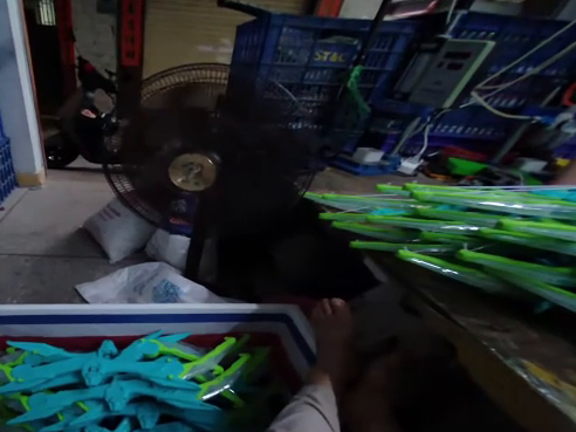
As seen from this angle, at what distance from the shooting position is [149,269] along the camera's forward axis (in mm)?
1328

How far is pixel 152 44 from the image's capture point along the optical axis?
4.870 meters

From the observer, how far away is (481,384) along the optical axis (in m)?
0.529

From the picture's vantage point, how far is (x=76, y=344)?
0.739 m

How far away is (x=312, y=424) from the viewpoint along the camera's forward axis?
510 millimetres

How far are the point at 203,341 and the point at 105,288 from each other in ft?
2.162

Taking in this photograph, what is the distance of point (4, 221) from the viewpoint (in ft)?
5.973

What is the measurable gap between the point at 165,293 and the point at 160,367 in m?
0.460

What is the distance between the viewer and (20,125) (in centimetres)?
209.4

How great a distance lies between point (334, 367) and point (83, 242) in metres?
1.600

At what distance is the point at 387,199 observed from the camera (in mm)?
814

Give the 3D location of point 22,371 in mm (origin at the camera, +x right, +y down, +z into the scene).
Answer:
(-531, 420, 567)

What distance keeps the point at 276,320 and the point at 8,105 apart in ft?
7.554

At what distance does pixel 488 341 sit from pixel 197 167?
629 mm

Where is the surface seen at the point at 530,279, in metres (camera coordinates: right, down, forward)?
(0.313, 0.127, 0.628)

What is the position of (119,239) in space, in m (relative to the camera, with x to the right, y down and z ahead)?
(-0.766, 0.122, 1.590)

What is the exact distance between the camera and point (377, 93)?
146.5 centimetres
